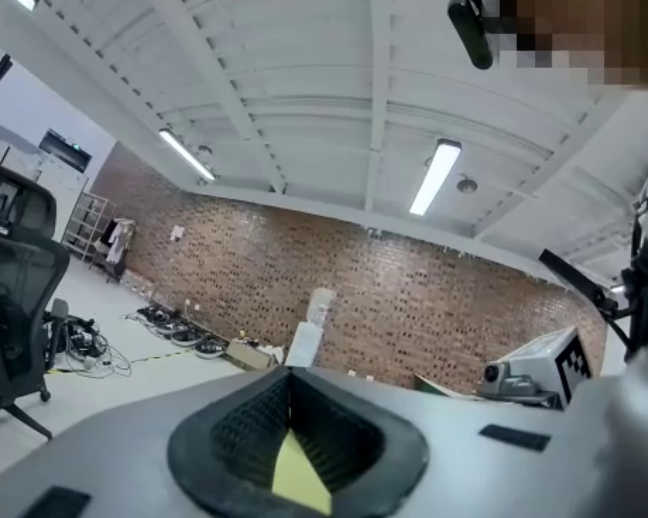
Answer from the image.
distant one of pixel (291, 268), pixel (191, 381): Pixel (291, 268)
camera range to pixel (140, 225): 3.84 m
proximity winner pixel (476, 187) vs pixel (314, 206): Pixel (476, 187)
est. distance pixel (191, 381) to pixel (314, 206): 2.91 m
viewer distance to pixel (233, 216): 3.54 m
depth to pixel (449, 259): 2.95 m
